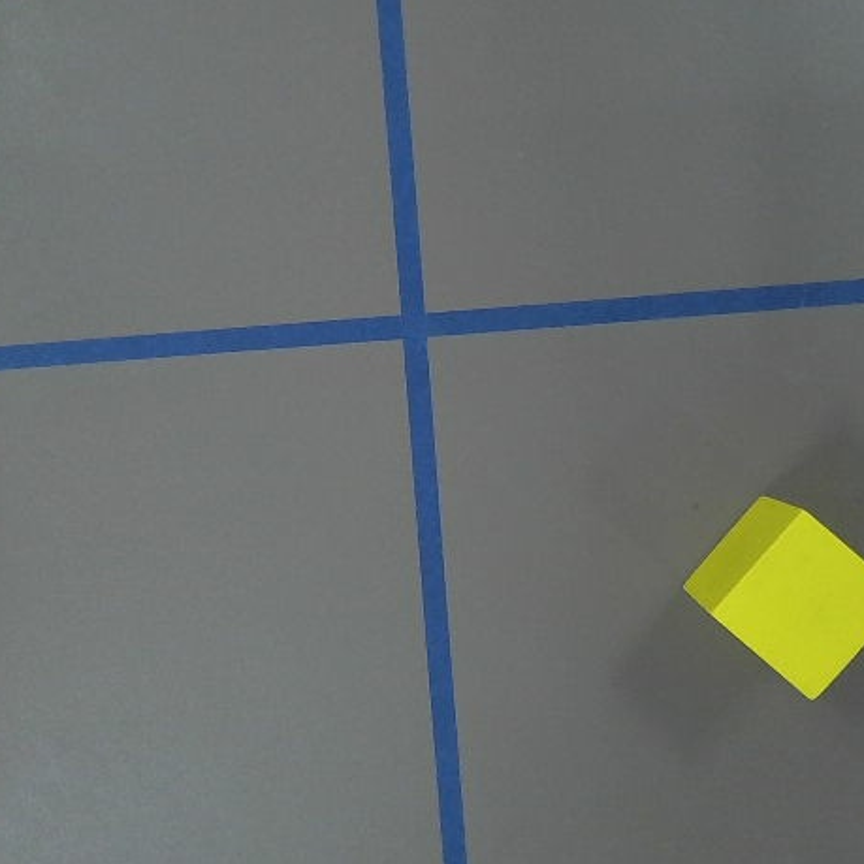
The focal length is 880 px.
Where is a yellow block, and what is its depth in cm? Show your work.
Position in the image: (795, 599)
Edges: (726, 535), (861, 650)
Size in pixels = √((861 - 726)² + (650 - 535)²) = 177 px
Real size ≈ 6.5 cm
Distance = focal length × real size / size in pixels = 880 × 6.5 / 177 = 32.3 cm
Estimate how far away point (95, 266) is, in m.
0.366
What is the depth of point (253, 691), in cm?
37.1
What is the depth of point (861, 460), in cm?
36.2
